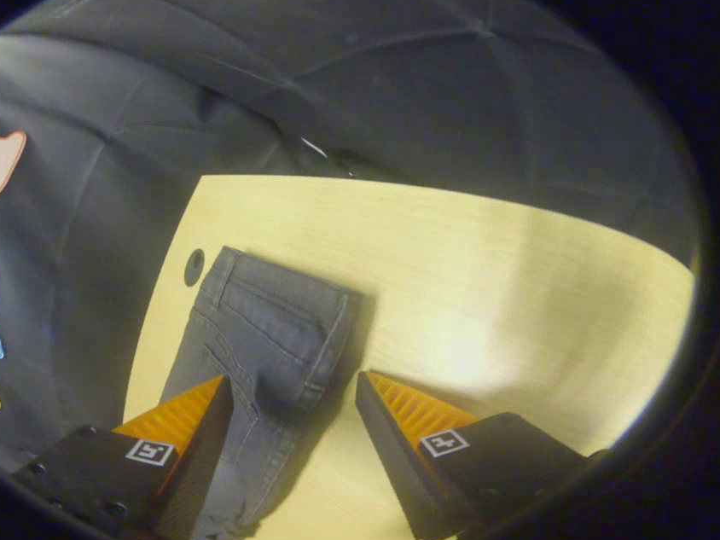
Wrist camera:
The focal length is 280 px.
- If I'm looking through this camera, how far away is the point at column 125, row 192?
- 365 mm
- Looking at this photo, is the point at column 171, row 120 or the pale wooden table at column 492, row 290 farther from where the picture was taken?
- The point at column 171, row 120
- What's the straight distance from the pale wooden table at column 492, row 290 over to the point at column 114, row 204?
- 599 mm
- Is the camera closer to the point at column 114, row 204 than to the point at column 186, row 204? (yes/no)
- Yes
